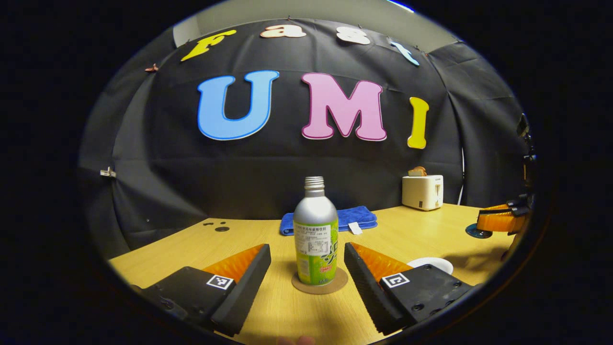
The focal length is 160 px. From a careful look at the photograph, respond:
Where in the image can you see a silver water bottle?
(316,224)

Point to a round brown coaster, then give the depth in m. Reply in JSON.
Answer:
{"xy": [331, 286], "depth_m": 0.191}

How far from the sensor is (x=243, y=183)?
50.2 centimetres

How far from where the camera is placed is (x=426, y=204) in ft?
1.746

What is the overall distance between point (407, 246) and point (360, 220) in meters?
0.209

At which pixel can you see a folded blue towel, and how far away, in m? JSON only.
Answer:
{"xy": [354, 216], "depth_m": 0.521}

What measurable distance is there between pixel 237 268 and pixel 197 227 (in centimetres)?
50.7

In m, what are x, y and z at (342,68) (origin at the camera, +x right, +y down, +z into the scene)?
(0.155, -0.509, 0.482)

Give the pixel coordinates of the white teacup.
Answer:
[433, 263]

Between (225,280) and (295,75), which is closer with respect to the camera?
(225,280)

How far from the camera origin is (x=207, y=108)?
41.3 cm

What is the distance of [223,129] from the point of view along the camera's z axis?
0.434 metres

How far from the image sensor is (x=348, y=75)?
19.41 inches

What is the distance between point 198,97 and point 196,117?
4.16 inches

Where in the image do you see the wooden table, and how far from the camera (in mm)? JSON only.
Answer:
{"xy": [407, 235], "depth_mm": 339}

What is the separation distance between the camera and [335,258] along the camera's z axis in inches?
8.18

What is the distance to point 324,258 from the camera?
0.637 feet

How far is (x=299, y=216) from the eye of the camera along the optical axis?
197mm

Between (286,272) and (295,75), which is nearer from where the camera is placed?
(286,272)

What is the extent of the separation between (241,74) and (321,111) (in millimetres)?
358

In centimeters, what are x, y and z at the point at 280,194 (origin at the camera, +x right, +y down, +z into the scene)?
(-8.8, 7.7, 53.5)
